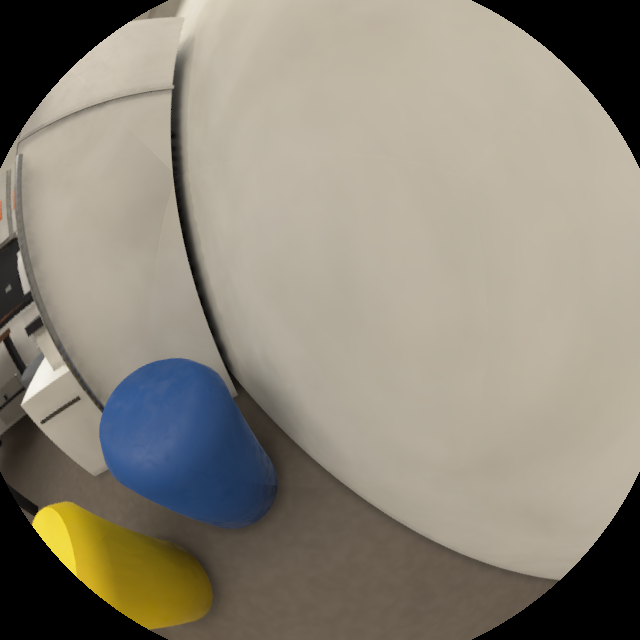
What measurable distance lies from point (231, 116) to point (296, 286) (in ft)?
1.189

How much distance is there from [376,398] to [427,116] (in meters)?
0.329

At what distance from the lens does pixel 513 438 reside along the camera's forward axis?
13.7 centimetres

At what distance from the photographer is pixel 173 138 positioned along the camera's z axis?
55.0cm

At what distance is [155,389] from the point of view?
36.3cm

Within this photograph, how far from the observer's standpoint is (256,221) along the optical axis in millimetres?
321

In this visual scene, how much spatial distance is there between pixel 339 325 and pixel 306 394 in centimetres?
24.7

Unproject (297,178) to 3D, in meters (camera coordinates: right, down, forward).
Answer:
(-0.027, -0.172, 0.219)

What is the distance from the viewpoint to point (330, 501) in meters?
0.557

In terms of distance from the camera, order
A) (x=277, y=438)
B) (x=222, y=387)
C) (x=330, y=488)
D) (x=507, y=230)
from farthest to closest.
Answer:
(x=277, y=438) → (x=330, y=488) → (x=222, y=387) → (x=507, y=230)

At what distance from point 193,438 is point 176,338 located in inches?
22.11

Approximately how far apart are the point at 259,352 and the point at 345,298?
400 millimetres

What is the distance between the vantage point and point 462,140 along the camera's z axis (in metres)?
0.089

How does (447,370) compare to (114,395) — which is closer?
(447,370)

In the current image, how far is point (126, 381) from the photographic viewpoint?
37.7 centimetres

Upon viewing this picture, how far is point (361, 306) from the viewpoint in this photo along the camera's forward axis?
237mm

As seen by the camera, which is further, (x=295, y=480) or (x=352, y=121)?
(x=295, y=480)

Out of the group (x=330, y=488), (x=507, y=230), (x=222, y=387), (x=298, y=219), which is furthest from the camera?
(x=330, y=488)

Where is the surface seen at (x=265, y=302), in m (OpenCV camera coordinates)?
(-0.108, -0.035, 0.414)

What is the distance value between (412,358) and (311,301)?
0.158m

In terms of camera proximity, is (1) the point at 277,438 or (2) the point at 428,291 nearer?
(2) the point at 428,291

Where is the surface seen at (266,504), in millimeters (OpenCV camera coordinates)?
(-175, 604, 499)

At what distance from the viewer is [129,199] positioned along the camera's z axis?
42.0 centimetres
